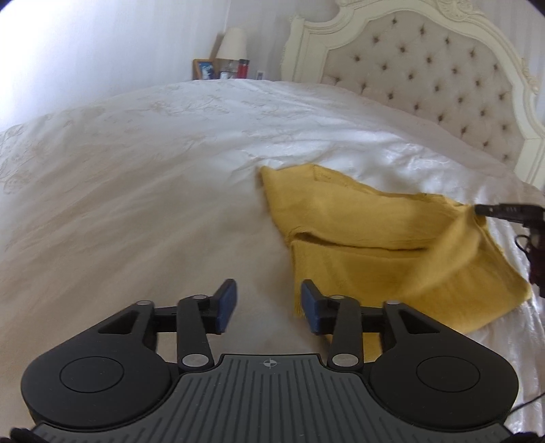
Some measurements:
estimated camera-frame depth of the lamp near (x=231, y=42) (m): 1.270
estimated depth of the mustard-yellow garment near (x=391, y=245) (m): 0.253
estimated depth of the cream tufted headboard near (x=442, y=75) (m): 0.920
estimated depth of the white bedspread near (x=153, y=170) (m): 0.282
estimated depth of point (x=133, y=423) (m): 0.035
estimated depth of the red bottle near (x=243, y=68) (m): 1.205
